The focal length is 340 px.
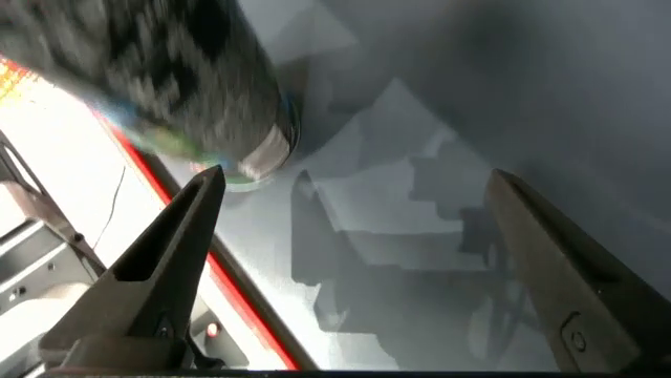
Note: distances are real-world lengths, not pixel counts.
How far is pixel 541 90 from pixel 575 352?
180mm

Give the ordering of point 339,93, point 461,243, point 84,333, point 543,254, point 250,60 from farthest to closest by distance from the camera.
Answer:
point 339,93
point 461,243
point 250,60
point 543,254
point 84,333

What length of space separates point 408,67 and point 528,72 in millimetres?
75

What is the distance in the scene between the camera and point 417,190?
203 mm

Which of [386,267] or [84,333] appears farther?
[386,267]

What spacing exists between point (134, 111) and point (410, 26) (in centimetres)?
18.9

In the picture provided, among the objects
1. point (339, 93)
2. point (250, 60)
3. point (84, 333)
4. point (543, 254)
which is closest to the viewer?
point (84, 333)

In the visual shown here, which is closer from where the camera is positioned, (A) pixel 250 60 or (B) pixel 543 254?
(B) pixel 543 254

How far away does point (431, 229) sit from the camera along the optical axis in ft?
0.646

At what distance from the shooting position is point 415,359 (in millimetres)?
182

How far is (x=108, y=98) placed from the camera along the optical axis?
89mm

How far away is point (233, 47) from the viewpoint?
0.116 meters

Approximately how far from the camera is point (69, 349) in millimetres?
61

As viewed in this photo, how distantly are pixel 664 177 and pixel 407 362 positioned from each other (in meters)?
0.180

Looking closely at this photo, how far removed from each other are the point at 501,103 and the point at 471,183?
0.182ft

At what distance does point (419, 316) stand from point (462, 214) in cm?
6.2

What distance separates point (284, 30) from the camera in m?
0.232

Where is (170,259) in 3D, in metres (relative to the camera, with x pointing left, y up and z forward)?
(0.039, -0.017, 0.081)

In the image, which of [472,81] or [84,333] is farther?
[472,81]

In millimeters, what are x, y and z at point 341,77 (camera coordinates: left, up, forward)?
(-5, 72, 223)

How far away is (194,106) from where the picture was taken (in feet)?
0.364

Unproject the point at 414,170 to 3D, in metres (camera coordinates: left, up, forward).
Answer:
(-0.049, 0.011, 0.205)

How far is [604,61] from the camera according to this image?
21.2 centimetres
